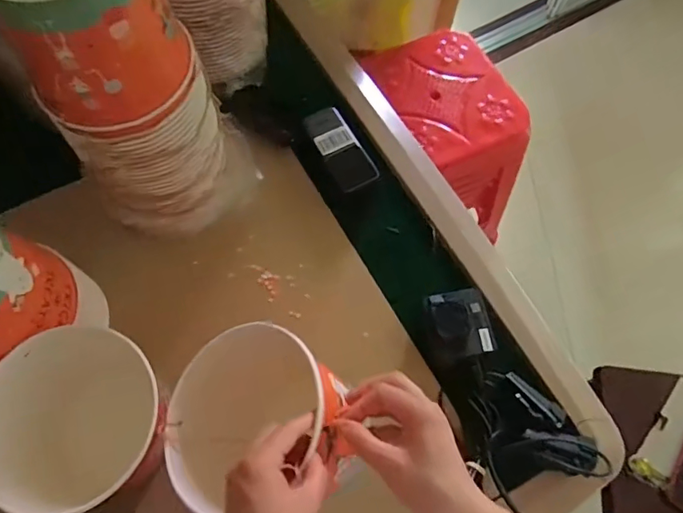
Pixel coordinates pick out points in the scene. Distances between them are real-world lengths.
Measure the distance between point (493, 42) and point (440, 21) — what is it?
0.876 meters

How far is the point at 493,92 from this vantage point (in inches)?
38.64

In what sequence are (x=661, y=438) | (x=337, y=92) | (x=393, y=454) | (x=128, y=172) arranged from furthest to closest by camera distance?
1. (x=661, y=438)
2. (x=337, y=92)
3. (x=128, y=172)
4. (x=393, y=454)

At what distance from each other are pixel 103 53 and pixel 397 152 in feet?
1.313

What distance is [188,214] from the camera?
25.64 inches

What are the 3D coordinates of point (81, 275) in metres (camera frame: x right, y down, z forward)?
(-0.311, 0.023, 0.608)

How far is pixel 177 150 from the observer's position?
0.558 m

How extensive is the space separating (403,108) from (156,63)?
58.2 cm

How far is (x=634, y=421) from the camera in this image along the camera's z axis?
89.5 centimetres

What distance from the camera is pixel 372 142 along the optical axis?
718mm

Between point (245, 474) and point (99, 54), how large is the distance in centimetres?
35.4

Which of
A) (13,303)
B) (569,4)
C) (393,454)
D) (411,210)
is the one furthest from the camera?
(569,4)

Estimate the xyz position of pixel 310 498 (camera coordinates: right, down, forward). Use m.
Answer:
(-0.022, 0.170, 0.364)

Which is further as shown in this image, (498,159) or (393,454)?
(498,159)

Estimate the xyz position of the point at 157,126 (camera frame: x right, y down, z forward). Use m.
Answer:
(-0.189, -0.133, 0.522)

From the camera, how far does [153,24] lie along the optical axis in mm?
448

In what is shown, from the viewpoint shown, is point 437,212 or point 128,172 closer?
point 128,172

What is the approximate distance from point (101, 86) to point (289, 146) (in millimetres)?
307

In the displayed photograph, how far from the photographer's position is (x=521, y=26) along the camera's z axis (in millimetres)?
1949

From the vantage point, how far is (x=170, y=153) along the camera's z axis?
553mm

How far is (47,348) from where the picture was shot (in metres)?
0.495

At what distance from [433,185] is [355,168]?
0.111m

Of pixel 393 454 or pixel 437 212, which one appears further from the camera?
pixel 437 212
